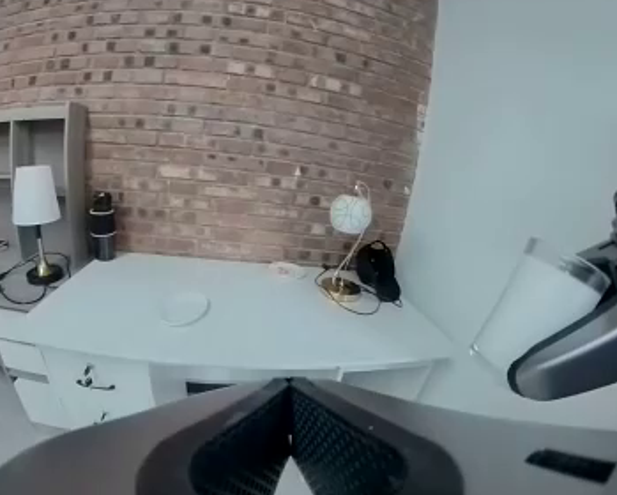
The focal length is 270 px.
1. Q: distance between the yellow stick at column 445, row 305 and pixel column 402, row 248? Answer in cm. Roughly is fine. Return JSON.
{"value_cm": null}
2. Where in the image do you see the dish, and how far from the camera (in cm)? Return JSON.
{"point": [186, 312], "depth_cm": 66}
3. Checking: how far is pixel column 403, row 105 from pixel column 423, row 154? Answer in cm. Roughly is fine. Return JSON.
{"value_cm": 23}
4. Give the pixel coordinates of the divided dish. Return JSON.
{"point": null}
